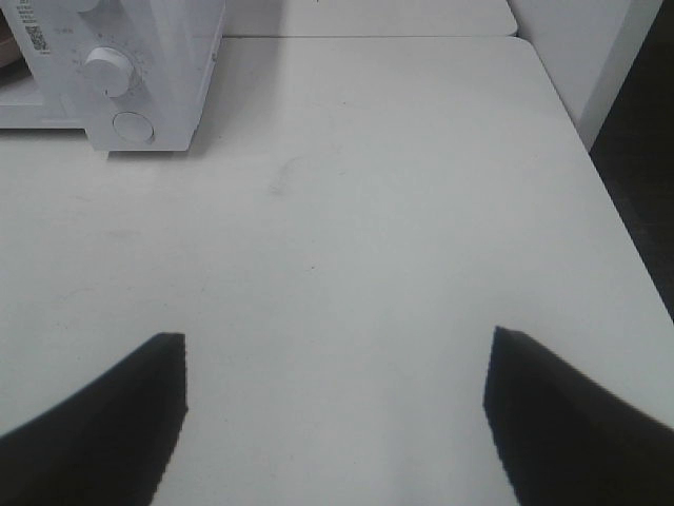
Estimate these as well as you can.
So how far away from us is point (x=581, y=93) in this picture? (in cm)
Depth: 58 centimeters.

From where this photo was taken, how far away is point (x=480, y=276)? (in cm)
Its depth is about 45 centimeters.

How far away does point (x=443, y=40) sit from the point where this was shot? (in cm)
It's 70 centimeters away.

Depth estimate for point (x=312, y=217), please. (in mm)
Close to 487 millimeters.

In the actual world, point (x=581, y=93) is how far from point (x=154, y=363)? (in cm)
Best guess: 59 centimeters.

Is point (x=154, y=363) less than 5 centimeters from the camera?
No

